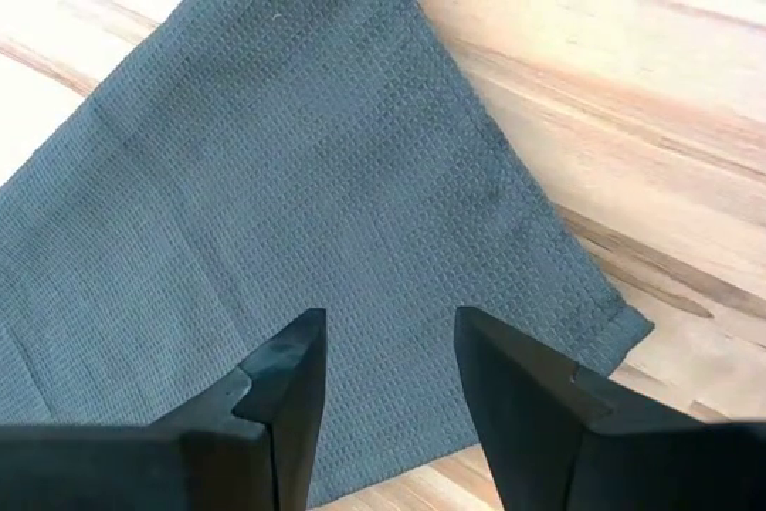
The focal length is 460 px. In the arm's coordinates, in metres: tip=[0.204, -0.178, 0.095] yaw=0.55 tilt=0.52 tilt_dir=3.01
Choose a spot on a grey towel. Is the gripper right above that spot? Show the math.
Grey towel: pixel (280, 175)
Spot straight below the gripper: (463, 287)
Gap right in the picture ≈ -0.087 m
Gap up in the picture ≈ 0.051 m
Picture right, in the arm's axes = (cos(yaw), sin(yaw)) = (cos(0.55), sin(0.55)) = (0.853, 0.523)
Picture up, in the arm's axes = (-sin(yaw), cos(yaw)) = (-0.523, 0.853)
Move = gap right · picture right + gap up · picture up = -0.087 · (0.853, 0.523) + 0.051 · (-0.523, 0.853) = (-0.101, -0.002) m
Target = tip + move = (0.204, -0.178) + (-0.101, -0.002) = (0.103, -0.180) m
Length of the move = √((-0.101)² + (-0.002)²) = 0.101 m
Lined up (within 0.02 m)? 0.101 ≥ 0.02, so no
